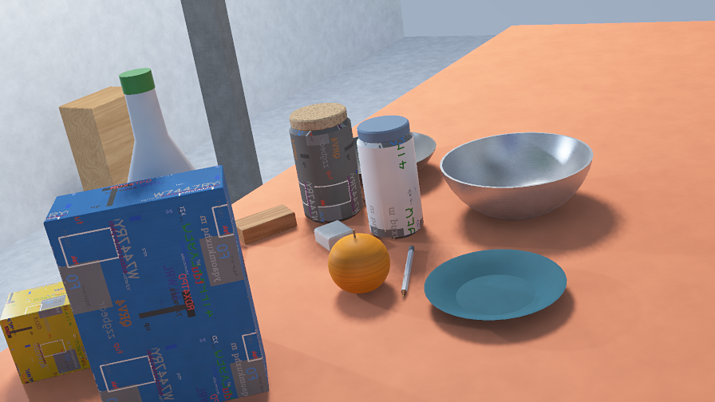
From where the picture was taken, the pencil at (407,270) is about 36.7 inches away.
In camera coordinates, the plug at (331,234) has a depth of 40.2 inches.
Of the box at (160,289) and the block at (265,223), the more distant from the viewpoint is the block.
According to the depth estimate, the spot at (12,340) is 32.2 inches from the camera.
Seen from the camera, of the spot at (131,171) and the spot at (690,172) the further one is the spot at (690,172).
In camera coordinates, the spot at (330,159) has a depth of 41.8 inches.
